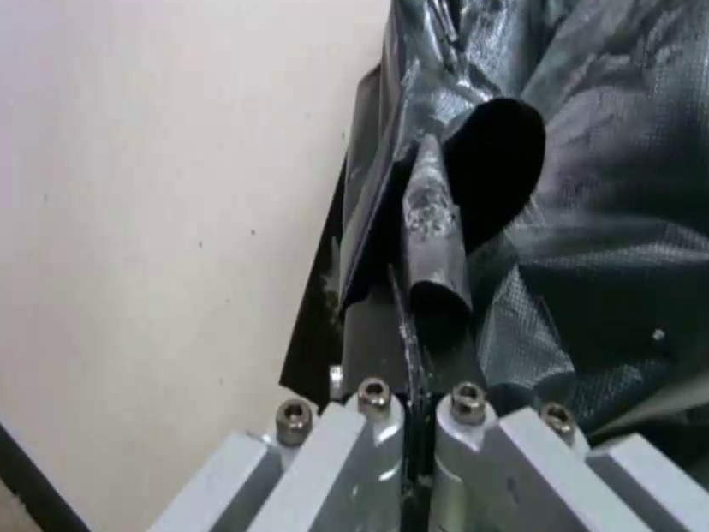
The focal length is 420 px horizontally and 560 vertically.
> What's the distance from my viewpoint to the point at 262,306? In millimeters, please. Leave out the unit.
439
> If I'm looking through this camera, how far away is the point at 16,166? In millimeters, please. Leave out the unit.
592
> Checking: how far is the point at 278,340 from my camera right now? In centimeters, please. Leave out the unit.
43.4
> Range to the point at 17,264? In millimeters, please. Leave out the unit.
609
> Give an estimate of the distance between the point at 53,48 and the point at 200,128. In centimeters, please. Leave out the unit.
25.2
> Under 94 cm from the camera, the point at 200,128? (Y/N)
Y.
